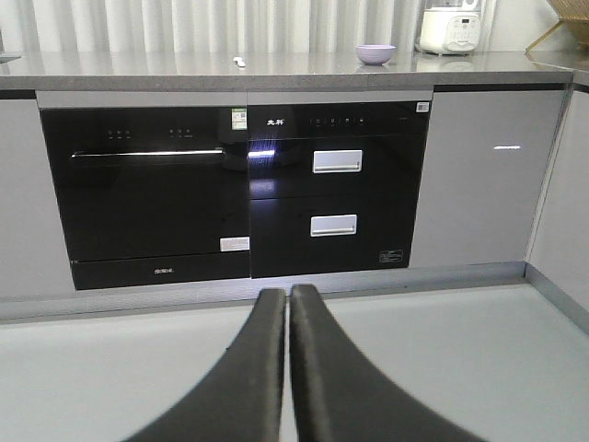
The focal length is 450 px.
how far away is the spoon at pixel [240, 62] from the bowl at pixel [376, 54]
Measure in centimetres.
45.0
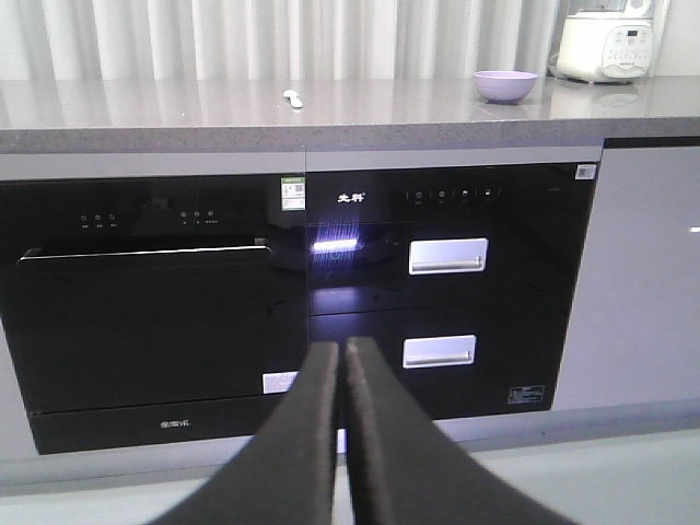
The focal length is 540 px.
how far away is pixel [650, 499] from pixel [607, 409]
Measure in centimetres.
21.8
